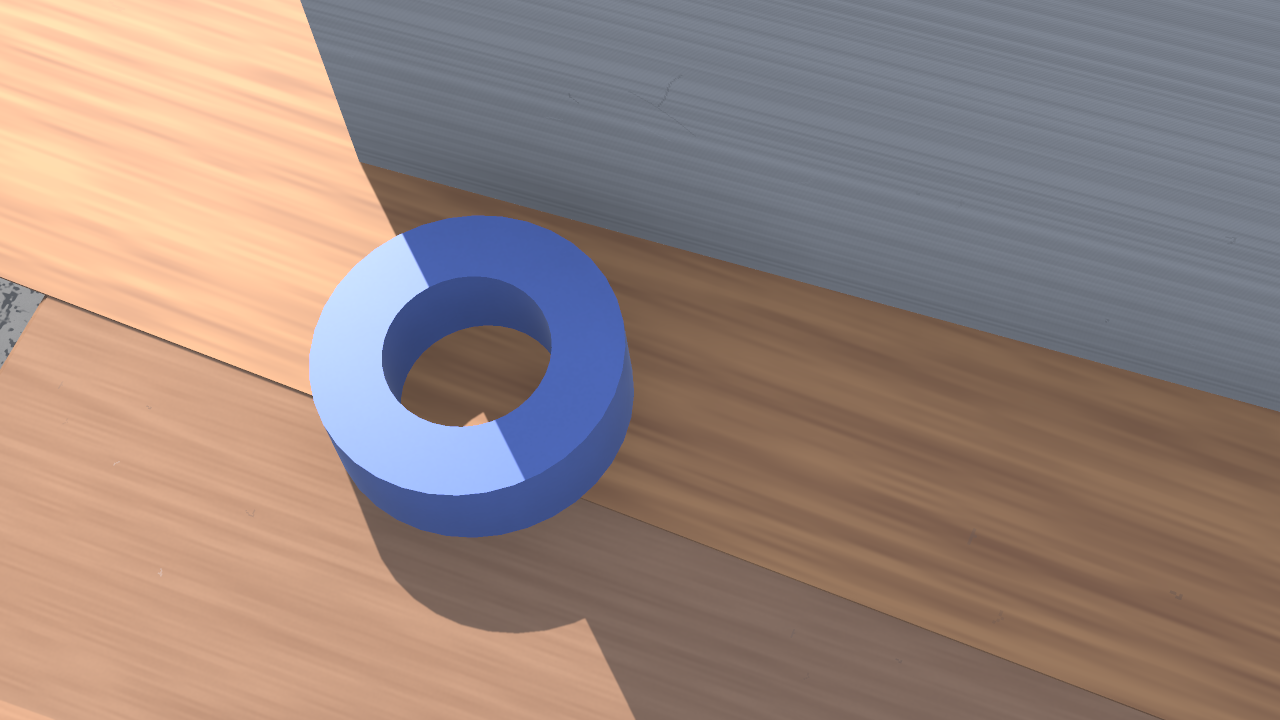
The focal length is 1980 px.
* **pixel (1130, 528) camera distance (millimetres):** 362
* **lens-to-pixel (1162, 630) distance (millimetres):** 352
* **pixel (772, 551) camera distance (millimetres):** 366
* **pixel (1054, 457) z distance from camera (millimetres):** 370
